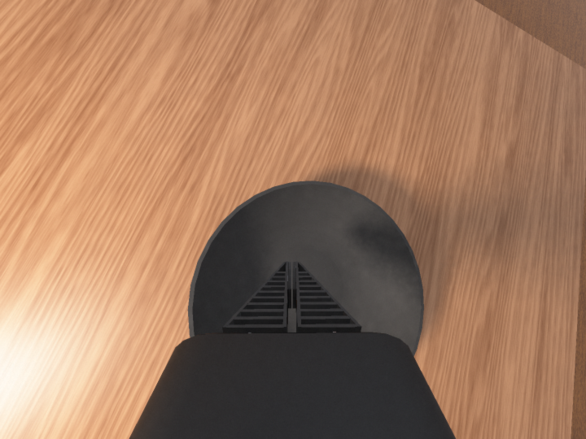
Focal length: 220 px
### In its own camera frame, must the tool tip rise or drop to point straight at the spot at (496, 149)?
up

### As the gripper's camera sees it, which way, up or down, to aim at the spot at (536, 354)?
down

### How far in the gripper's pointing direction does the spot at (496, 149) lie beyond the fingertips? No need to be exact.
19 cm

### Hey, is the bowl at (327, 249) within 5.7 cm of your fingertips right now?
no

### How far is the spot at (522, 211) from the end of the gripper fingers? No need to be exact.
34 cm

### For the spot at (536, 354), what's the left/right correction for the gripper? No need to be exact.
right by 29 cm

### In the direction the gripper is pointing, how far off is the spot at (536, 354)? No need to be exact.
5 cm

